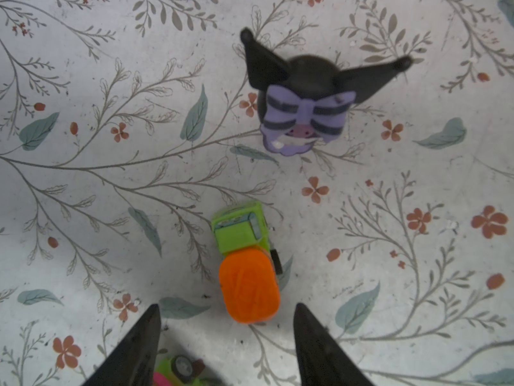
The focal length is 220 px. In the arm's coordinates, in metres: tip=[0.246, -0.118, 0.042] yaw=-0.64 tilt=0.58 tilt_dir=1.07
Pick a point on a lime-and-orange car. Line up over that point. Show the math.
Lime-and-orange car: at (246, 264)
Going straight down, the gripper lands at: (224, 316)
Offset right in the image ≈ 0.009 m
Offset up in the image ≈ 0.021 m
Image right, in the arm's axes = (cos(yaw), sin(yaw)) = (cos(-0.64), sin(-0.64)) = (0.802, -0.597)
Image up, in the arm's axes = (-sin(yaw), cos(yaw)) = (0.597, 0.802)
Move = offset right × image right + offset up × image up = 0.009 × (0.802, -0.597) + 0.021 × (0.597, 0.802) = (0.020, 0.011) m
Target = tip + move = (0.246, -0.118) + (0.020, 0.011) = (0.266, -0.107) m
Distance to move = √(0.020² + 0.011²) = 0.023 m
Lined up before moving (within 0.02 m)? 0.023 ≥ 0.02, so no
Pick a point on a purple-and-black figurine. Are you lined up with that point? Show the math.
Purple-and-black figurine: at (305, 107)
Going straight down, the gripper lands at: (224, 316)
Offset right in the image ≈ 0.032 m
Offset up in the image ≈ 0.076 m
Image right, in the arm's axes = (cos(yaw), sin(yaw)) = (cos(-0.64), sin(-0.64)) = (0.802, -0.597)
Image up, in the arm's axes = (-sin(yaw), cos(yaw)) = (0.597, 0.802)
Move = offset right × image right + offset up × image up = 0.032 × (0.802, -0.597) + 0.076 × (0.597, 0.802) = (0.071, 0.042) m
Target = tip + move = (0.246, -0.118) + (0.071, 0.042) = (0.317, -0.076) m
Distance to move = √(0.071² + 0.042²) = 0.082 m
Lined up (within 0.02 m)? 0.082 ≥ 0.02, so no
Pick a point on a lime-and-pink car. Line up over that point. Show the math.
Lime-and-pink car: at (181, 369)
Going straight down, the gripper lands at: (224, 316)
Offset right in the image ≈ -0.026 m
Offset up in the image ≈ -0.037 m
Image right, in the arm's axes = (cos(yaw), sin(yaw)) = (cos(-0.64), sin(-0.64)) = (0.802, -0.597)
Image up, in the arm's axes = (-sin(yaw), cos(yaw)) = (0.597, 0.802)
Move = offset right × image right + offset up × image up = -0.026 × (0.802, -0.597) + (-0.037) × (0.597, 0.802) = (-0.043, -0.014) m
Target = tip + move = (0.246, -0.118) + (-0.043, -0.014) = (0.203, -0.132) m
Distance to move = √((-0.043)² + (-0.014)²) = 0.045 m
Lined up before moving (within 0.02 m)? 0.045 ≥ 0.02, so no
